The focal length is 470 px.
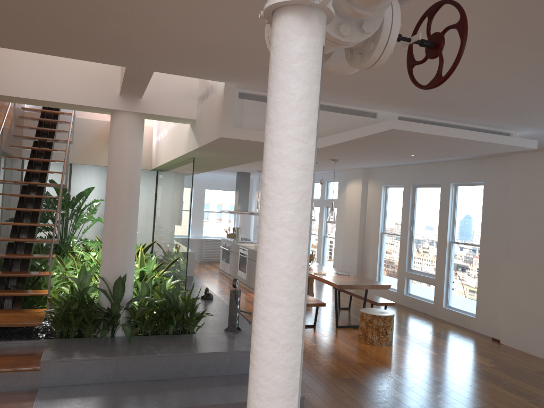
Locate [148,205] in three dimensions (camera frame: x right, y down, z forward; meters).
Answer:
(-2.35, 0.04, 8.95)

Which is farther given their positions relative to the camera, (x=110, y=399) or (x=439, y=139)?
(x=439, y=139)

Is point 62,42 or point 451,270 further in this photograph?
point 451,270

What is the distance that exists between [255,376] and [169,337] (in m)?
4.05

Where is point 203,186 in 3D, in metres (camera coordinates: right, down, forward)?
(-2.00, -0.52, 13.79)

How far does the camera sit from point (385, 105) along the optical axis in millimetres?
4221

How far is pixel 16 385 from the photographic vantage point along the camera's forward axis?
3.75 m

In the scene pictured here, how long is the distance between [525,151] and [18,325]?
6.39 meters

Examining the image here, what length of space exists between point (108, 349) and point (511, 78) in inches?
153

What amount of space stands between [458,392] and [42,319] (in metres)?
4.12

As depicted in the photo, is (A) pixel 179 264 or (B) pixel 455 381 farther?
(A) pixel 179 264

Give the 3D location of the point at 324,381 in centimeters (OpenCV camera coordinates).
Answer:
(54, 180, 479)

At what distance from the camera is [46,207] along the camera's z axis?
24.4ft

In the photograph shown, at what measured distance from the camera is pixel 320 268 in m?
8.27

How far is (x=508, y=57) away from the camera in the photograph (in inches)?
109

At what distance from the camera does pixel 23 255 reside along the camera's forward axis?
205 inches

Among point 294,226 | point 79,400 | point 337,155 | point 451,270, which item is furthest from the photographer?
point 451,270

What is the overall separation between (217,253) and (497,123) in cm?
1030

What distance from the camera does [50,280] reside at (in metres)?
4.77

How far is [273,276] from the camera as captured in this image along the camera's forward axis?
2.86 ft

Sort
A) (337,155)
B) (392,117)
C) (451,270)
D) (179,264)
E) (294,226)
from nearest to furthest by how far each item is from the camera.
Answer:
1. (294,226)
2. (392,117)
3. (179,264)
4. (337,155)
5. (451,270)

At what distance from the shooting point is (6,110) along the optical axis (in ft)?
21.5

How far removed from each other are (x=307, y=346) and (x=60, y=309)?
2.98 metres
